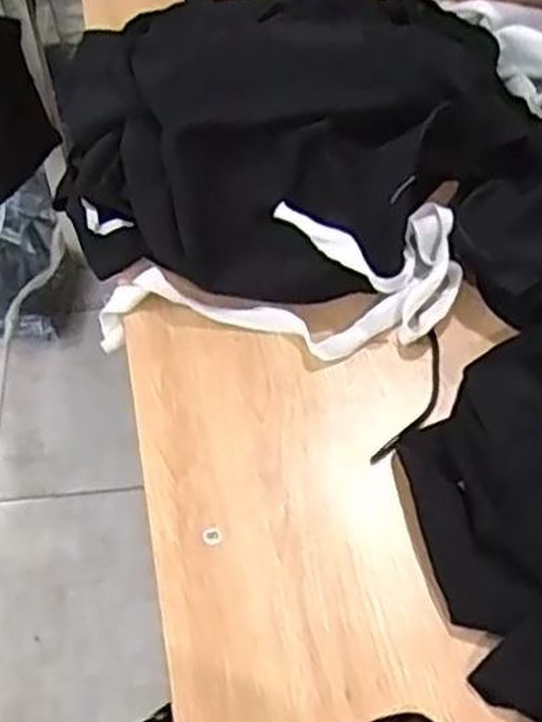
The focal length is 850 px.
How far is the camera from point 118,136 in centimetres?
71.8

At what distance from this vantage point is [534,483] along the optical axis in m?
0.51

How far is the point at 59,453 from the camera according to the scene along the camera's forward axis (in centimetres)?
141.9

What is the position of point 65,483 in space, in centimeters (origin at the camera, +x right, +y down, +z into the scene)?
(-34.1, 20.2, 140.1)

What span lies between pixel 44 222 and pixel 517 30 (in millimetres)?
1118

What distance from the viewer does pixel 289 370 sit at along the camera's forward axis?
628 mm

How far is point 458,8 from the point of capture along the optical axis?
2.778ft

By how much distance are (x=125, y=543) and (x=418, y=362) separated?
0.82 metres

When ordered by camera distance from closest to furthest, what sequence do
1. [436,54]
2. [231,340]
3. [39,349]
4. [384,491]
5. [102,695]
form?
[384,491] < [231,340] < [436,54] < [102,695] < [39,349]

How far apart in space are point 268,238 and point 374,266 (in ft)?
0.29

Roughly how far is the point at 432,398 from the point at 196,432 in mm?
170

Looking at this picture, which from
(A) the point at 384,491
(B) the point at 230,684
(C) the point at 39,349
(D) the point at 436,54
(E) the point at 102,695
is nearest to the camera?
(B) the point at 230,684

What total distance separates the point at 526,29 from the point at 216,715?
658 millimetres

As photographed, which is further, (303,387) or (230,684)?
(303,387)

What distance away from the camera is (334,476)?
1.913ft

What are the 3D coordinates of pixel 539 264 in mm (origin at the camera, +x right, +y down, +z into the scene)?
(197, -71, 631)

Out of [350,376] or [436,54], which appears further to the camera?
[436,54]

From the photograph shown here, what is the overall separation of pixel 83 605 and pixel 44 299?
22.80 inches

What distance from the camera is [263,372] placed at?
0.62 m

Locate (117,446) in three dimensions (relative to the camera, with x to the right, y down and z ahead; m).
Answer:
(-0.259, 0.144, 1.428)

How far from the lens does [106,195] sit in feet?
2.28

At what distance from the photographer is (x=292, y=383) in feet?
2.04

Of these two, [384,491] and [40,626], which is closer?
[384,491]
